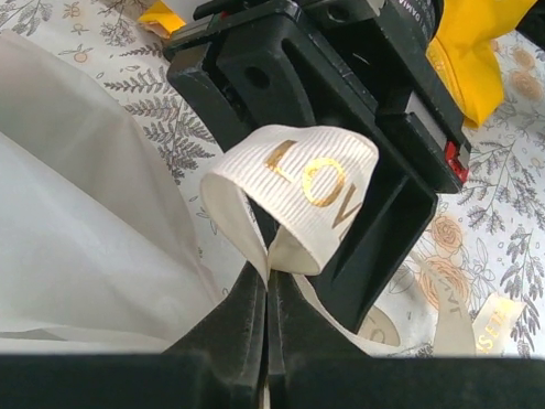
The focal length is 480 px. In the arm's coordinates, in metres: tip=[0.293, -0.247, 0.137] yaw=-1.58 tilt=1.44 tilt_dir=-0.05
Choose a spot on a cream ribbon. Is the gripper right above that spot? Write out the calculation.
Cream ribbon: at (300, 169)
Where the gripper would land: (270, 267)
Offset right in the image ≈ -0.007 m (as if seen from straight overhead; perspective puts the point's pixel right of the landing spot)
Offset up in the image ≈ 0.003 m
Image right, in the arm's axes = (cos(yaw), sin(yaw)) = (cos(-1.58), sin(-1.58)) = (-0.009, -1.000)
Image up, in the arm's axes = (-sin(yaw), cos(yaw)) = (1.000, -0.009)
Move = offset right * image right + offset up * image up = -0.007 * (-0.009, -1.000) + 0.003 * (1.000, -0.009) = (0.003, 0.007) m
Target = tip + move = (0.293, -0.247) + (0.003, 0.007) = (0.296, -0.240) m
Length of the move = sqrt(0.003^2 + 0.007^2) = 0.008 m
Lined up (within 0.02 m)? 0.008 < 0.02, so yes
